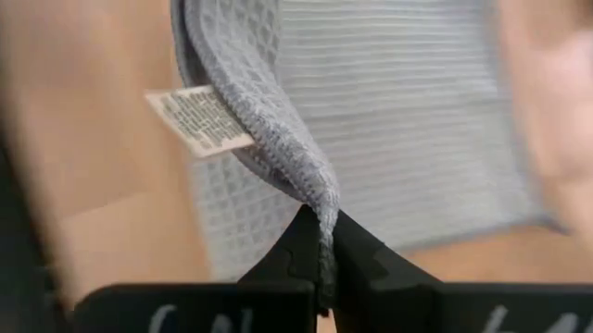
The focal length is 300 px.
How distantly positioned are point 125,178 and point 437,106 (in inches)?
8.32

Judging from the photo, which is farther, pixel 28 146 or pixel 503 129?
pixel 503 129

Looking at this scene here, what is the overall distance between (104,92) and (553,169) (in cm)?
32.0

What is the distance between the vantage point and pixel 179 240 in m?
0.17

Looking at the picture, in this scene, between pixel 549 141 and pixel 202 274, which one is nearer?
pixel 202 274

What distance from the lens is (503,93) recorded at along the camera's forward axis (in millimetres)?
234

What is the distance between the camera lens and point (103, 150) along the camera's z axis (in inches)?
6.67

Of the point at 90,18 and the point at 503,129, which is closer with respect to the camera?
the point at 90,18

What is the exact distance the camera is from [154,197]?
0.560ft

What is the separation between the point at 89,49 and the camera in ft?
0.58

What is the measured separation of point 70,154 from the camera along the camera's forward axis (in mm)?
166

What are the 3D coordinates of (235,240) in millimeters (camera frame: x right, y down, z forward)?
(-36, 44, 176)

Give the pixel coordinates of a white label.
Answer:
(200, 120)

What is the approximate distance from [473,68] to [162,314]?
265 millimetres

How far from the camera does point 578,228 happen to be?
0.743 feet

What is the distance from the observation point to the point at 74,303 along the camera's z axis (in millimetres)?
155

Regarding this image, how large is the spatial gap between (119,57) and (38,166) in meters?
0.07

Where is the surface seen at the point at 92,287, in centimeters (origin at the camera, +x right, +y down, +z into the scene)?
(-10.8, 6.4, 15.7)
